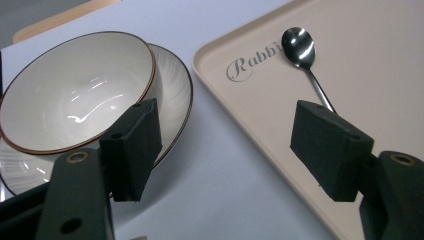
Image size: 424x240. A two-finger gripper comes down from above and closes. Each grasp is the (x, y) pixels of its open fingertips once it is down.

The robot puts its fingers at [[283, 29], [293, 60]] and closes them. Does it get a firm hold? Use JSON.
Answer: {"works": false, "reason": "slips"}

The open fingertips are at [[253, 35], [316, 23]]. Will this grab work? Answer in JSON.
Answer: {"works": false, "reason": "misses"}

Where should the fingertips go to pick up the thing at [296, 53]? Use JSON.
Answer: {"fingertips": [[263, 50], [328, 45]]}

